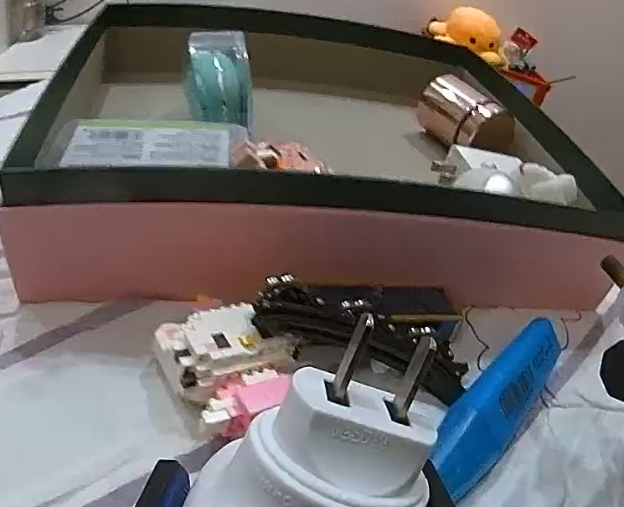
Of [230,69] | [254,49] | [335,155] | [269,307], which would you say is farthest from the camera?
[254,49]

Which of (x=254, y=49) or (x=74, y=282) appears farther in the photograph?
(x=254, y=49)

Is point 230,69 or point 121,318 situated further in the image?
point 230,69

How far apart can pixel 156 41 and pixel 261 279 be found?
0.235 metres

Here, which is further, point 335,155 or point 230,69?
point 335,155

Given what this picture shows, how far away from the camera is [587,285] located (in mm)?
233

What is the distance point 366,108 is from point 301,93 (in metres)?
0.047

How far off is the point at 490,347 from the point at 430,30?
1195 millimetres

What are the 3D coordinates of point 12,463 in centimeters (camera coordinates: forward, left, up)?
(12.8, 9.1, -6.0)

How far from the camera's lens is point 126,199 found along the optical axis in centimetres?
16.3

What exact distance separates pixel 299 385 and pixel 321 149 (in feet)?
0.765

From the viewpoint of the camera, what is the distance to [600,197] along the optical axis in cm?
24.6

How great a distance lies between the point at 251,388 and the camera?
14.7cm

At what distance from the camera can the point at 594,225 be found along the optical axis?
20.9cm

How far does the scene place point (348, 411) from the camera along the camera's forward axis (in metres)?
0.082

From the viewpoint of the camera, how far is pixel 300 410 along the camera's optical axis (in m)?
0.081

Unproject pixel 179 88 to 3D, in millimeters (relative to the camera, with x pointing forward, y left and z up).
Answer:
(335, 88, 116)

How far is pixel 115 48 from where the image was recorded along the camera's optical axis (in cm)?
32.9

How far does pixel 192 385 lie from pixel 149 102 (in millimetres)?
225

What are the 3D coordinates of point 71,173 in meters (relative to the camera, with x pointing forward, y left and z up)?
(0.154, 0.077, 0.028)

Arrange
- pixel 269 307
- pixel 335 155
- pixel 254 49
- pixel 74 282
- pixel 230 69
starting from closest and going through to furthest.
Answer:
pixel 269 307 < pixel 74 282 < pixel 230 69 < pixel 335 155 < pixel 254 49

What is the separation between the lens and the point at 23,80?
974 millimetres

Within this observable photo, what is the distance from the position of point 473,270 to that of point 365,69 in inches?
8.88
